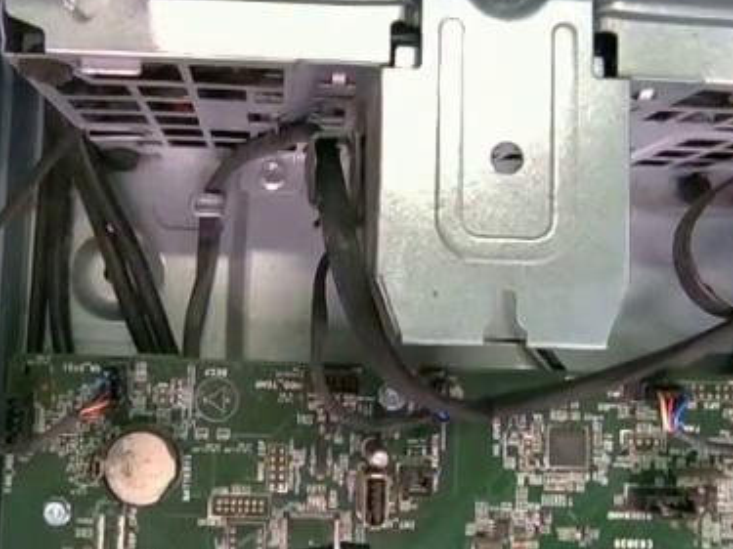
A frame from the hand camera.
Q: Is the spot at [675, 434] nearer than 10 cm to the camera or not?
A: nope
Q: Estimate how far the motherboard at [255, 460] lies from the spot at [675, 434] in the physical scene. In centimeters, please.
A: 12.3 cm
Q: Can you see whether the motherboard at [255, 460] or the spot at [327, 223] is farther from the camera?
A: the motherboard at [255, 460]
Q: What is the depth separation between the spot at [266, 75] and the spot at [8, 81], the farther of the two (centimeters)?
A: 4.9 cm
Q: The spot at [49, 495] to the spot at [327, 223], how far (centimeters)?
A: 12.3 cm
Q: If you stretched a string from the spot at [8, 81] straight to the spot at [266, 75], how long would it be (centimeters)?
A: 9.5 cm
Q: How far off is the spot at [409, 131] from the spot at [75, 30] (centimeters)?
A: 6.7 cm
